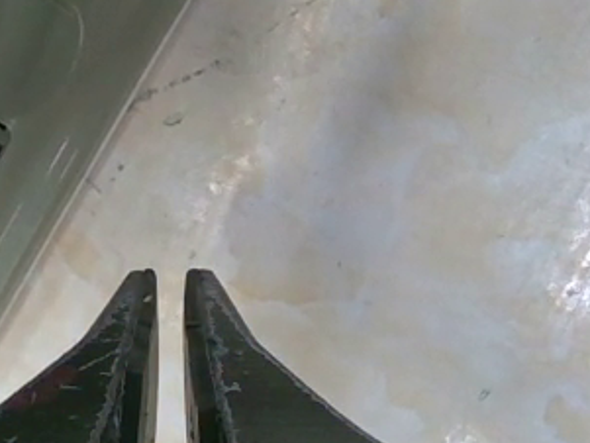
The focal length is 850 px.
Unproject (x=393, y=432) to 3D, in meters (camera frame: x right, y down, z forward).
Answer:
(0.020, 0.045, 0.187)

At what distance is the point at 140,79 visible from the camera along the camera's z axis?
0.17 metres

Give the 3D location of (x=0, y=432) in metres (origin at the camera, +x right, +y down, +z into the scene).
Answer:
(-0.027, 0.020, 0.078)

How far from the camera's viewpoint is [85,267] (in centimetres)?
19.0

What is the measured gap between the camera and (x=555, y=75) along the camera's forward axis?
166 mm

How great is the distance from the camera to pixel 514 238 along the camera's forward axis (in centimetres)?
17.4

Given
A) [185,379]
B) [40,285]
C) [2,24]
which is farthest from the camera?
[40,285]

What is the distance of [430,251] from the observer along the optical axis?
0.582 ft

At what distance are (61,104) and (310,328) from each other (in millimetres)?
71

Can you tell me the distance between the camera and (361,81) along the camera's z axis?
0.562 feet

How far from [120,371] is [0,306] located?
97mm

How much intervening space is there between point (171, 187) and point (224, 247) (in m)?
0.02

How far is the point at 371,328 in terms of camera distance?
183 millimetres

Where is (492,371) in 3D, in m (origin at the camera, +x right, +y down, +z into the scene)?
(0.040, 0.030, 0.181)

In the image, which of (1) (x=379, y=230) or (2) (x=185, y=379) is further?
(1) (x=379, y=230)

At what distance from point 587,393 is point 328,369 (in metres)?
0.05

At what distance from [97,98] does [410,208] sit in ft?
0.22

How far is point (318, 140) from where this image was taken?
175mm

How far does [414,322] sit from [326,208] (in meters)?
0.03

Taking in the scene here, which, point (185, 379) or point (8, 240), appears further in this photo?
point (8, 240)

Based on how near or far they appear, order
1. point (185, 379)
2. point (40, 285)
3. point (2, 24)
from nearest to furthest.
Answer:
point (185, 379) < point (2, 24) < point (40, 285)

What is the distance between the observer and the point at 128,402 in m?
0.09
